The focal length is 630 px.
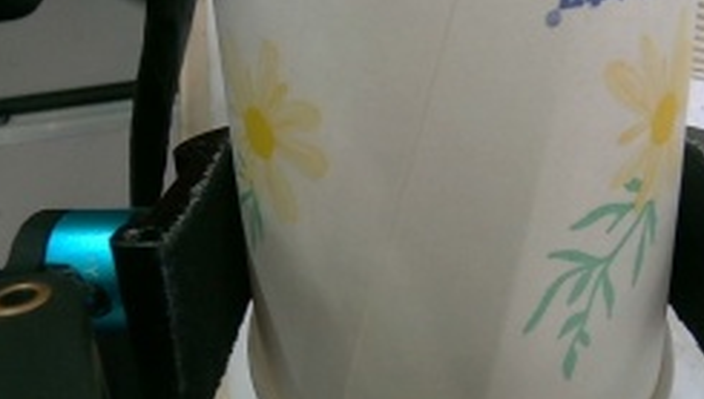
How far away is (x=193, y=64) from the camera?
0.339 m

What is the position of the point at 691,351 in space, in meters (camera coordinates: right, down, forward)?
(0.105, 0.047, 0.184)

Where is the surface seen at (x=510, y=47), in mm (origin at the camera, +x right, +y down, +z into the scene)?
(17, -16, 66)

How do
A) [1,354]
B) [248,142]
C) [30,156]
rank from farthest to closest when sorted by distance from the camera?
[30,156] > [248,142] > [1,354]

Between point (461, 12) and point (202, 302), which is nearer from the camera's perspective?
point (461, 12)

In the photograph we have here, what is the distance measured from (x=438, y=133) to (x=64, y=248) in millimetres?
52

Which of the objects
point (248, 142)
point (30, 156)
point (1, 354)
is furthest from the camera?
point (30, 156)

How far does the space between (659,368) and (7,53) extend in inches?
75.49

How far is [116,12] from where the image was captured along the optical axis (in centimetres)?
183.6

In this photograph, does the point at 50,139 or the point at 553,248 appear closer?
the point at 553,248

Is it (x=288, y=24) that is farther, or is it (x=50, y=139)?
(x=50, y=139)

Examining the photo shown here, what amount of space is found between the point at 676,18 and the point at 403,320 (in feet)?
0.163

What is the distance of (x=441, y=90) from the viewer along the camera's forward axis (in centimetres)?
6.8

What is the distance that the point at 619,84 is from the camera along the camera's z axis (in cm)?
7.0

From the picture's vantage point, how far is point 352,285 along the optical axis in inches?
3.17

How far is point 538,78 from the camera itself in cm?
6.7

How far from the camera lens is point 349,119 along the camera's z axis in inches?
2.85

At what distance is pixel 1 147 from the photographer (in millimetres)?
1402

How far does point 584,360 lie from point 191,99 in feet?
0.881

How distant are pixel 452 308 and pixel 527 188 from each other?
0.059ft

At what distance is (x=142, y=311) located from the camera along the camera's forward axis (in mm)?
79

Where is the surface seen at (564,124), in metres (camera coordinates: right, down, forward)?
(0.024, -0.009, 0.070)
